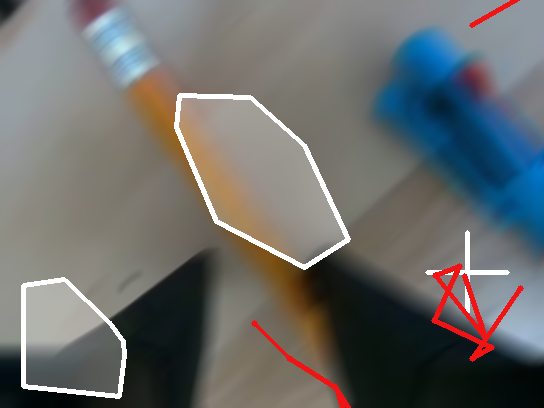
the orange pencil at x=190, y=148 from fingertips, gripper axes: Left by 2 cm, up by 4 cm, back by 1 cm.
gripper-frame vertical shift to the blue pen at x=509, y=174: Up by 3 cm.
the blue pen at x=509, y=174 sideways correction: Right by 5 cm.
